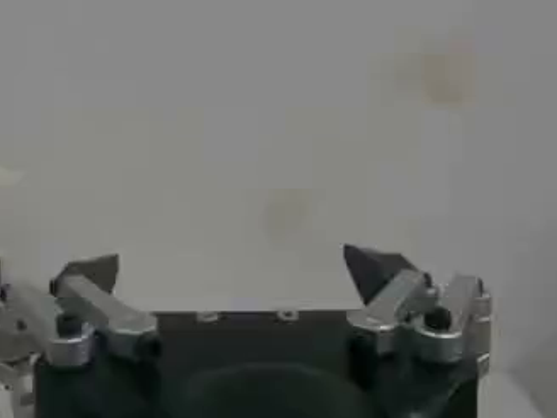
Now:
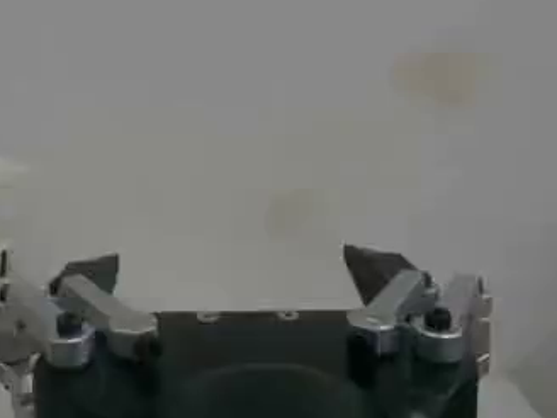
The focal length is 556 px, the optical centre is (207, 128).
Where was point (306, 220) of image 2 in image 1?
[303, 222]
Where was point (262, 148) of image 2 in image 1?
[258, 150]
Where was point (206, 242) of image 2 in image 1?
[202, 245]
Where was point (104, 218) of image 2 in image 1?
[99, 223]
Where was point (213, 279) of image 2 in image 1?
[210, 283]
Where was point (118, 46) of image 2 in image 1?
[110, 49]
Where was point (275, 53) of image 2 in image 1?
[270, 53]
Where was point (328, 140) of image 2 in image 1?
[325, 141]
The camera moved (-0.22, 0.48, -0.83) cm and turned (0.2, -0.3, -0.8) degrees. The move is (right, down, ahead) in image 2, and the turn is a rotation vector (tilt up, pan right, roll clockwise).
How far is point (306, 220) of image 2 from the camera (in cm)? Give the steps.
Match in image 1: (303, 222)
Lens distortion: small
Without the rotation = (303, 222) rotated by (-0.2, 0.3, 0.8) degrees = (305, 225)
Disparity in y = 225 − 220 = 5 px, too small to triangulate
Depth by eye ≈ 65.0 cm
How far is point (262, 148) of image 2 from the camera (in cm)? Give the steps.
Match in image 1: (258, 150)
Lens distortion: small
Without the rotation = (258, 150) rotated by (-0.2, 0.3, 0.8) degrees = (261, 153)
Disparity in y = 153 − 148 = 5 px, too small to triangulate
Depth by eye ≈ 65.8 cm
